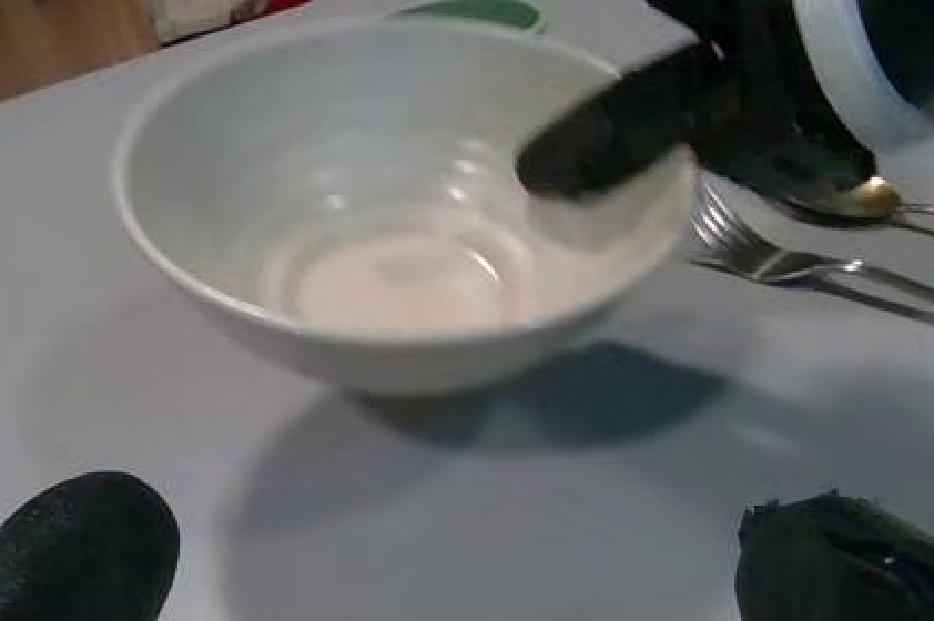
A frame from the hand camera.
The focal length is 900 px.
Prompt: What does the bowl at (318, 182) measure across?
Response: ~5.9 inches

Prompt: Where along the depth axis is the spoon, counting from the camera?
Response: ~14.1 inches

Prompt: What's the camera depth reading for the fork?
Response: ~13.8 inches

